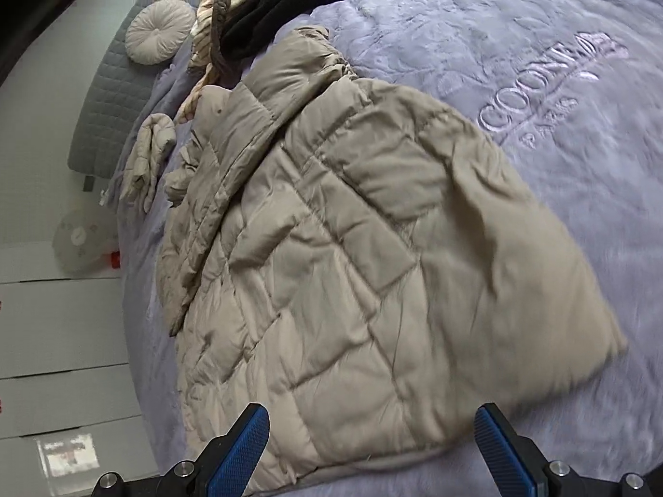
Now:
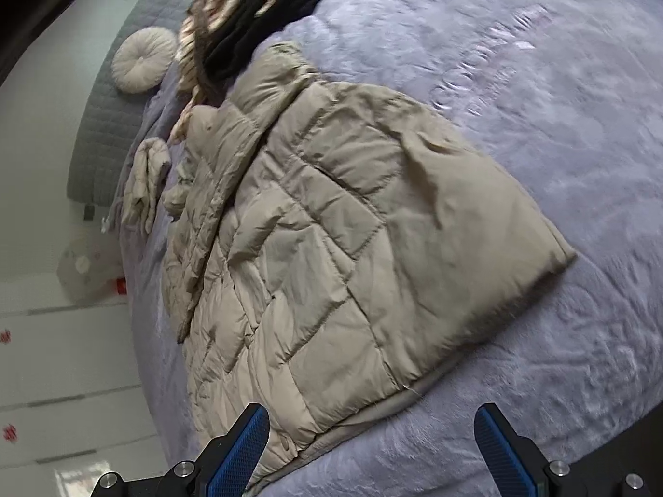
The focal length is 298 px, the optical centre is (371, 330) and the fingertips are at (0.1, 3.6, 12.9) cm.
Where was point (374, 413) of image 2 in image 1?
[387, 462]
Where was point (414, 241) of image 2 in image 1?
[457, 298]
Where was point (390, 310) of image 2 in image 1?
[419, 366]
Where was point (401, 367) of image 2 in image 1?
[424, 429]
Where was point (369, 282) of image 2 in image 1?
[396, 329]
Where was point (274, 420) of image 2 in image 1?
[272, 444]
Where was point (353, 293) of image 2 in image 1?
[376, 336]
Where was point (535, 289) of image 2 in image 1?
[584, 382]
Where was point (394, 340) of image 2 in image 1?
[421, 400]
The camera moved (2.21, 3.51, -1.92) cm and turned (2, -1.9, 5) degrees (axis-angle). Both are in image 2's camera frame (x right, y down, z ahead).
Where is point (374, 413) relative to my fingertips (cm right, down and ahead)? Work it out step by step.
In image 1: (387, 462)
Lens distortion: too large to triangulate
Estimated depth ≈ 19.5 cm
Right of the camera ≈ 0.2 cm
Down from the camera ≈ 5.6 cm
From the fingertips = (right, down, depth) - fingertips = (0.2, 5.6, 19.5) - (0.1, 3.6, 12.9) = (0.1, 2.0, 6.6) cm
Between the fingers? no
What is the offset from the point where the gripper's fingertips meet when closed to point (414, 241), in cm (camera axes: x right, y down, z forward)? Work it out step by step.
In image 1: (457, 298)
Lens distortion: small
Without the rotation = (457, 298) rotated by (-2, 1.9, -5) degrees = (465, 300)
Disparity in y = 300 - 241 = 59 px
Pixels from centre = 300 - 330 = -30 px
Depth = (focal length × move down - pixels from centre × move ahead) / disparity = (298 × 3.51 - (-30) × (-1.92)) / 59 = (1045.98 - 57.6) / 59 = 988.38 / 59 = 16.8 cm
Right of the camera ≈ 2.5 cm
Down from the camera ≈ -5.2 cm
From the fingertips = (right, down, depth) - fingertips = (2.5, -5.2, 16.8) - (0.1, 3.6, 12.9) = (2.4, -8.8, 3.9) cm
Between the fingers? no
